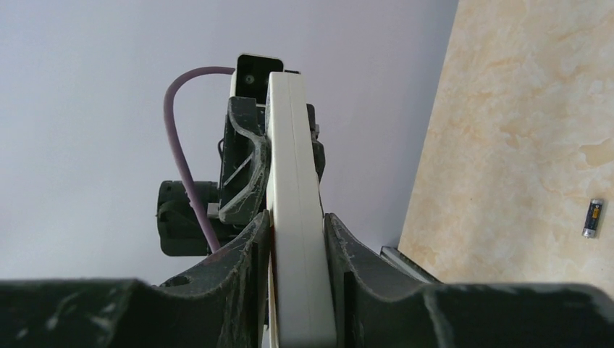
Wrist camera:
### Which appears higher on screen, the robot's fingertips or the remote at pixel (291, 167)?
The remote at pixel (291, 167)

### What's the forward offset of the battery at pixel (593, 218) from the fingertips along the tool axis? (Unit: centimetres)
10.0 cm

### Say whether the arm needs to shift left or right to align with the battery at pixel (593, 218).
Right

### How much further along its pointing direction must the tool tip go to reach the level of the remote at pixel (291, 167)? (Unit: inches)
0.4 in

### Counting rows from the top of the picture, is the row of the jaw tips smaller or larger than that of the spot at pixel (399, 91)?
Larger

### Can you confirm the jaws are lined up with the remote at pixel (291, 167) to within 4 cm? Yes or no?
Yes

